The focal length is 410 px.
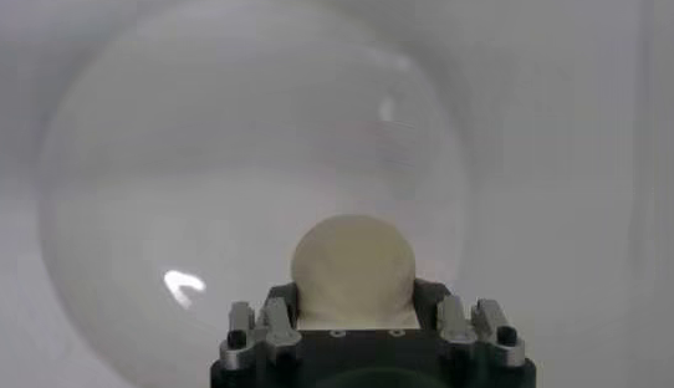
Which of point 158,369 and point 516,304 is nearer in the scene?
point 158,369

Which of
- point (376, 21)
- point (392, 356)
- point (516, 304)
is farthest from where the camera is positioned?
point (516, 304)

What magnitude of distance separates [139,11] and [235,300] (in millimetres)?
226

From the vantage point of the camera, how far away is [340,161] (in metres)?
0.331

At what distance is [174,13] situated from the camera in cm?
28.7

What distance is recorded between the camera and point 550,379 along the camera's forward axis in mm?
395

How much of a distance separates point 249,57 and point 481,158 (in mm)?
213

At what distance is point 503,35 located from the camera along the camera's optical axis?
35.5cm

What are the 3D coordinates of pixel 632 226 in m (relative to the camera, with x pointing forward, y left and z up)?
(0.398, -0.291, -0.033)

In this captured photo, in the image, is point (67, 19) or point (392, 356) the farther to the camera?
point (67, 19)

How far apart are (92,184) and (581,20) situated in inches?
16.94

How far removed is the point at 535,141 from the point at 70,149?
375 mm

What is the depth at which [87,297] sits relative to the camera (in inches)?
11.61

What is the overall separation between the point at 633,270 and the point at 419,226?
23.9 centimetres

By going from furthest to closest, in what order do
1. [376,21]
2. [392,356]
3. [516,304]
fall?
[516,304] → [376,21] → [392,356]

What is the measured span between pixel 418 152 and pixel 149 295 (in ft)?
0.781

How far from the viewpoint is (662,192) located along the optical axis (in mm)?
401

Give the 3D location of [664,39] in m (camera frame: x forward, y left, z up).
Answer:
(0.387, -0.313, 0.147)

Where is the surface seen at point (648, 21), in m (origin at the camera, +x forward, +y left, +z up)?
(0.382, -0.293, 0.162)

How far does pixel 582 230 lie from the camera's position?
388mm

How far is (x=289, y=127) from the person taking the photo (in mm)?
320

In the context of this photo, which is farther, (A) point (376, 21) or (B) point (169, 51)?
(A) point (376, 21)

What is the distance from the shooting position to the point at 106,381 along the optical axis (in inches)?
12.25
